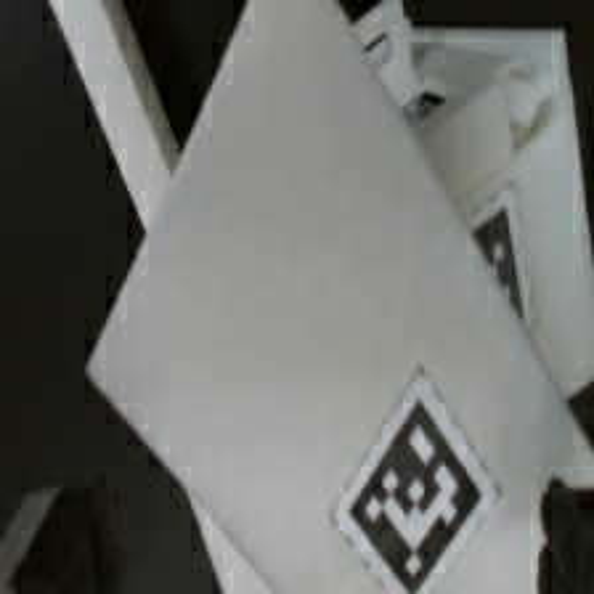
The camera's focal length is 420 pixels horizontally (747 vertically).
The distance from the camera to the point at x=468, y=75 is 4.6 inches.
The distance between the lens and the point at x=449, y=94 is 4.6 inches.
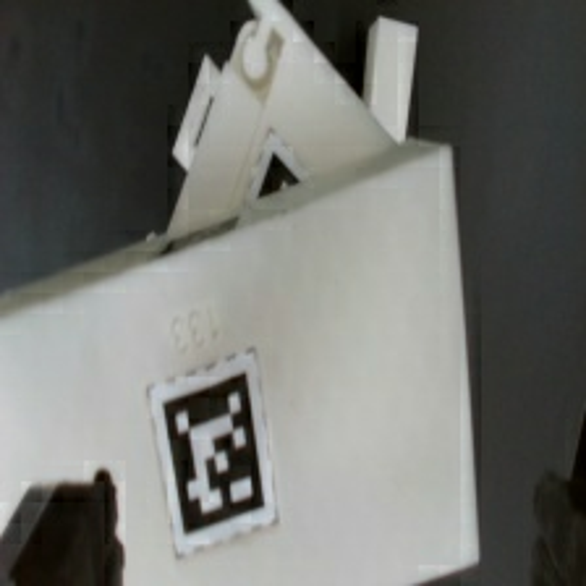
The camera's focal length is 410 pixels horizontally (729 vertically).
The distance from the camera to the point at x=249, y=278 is 3.6 inches.
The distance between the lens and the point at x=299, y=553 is 4.0 inches.
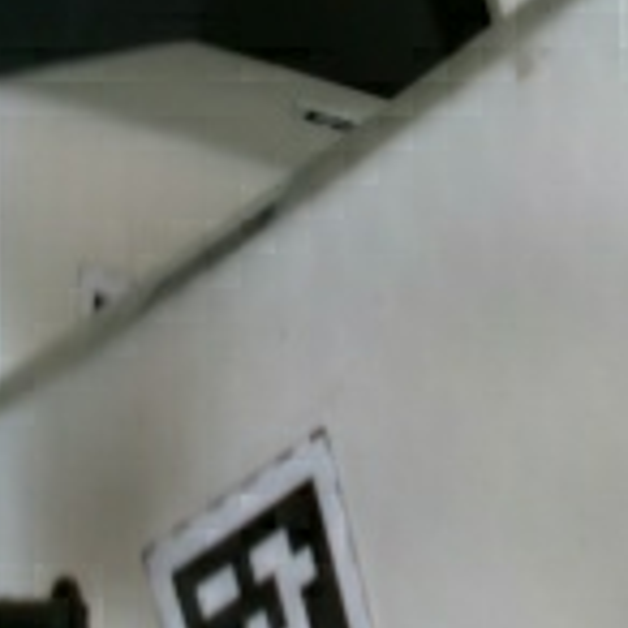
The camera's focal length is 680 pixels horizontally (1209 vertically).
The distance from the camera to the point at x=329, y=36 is 9.9 inches.
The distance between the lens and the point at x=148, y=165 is 4.9 inches.
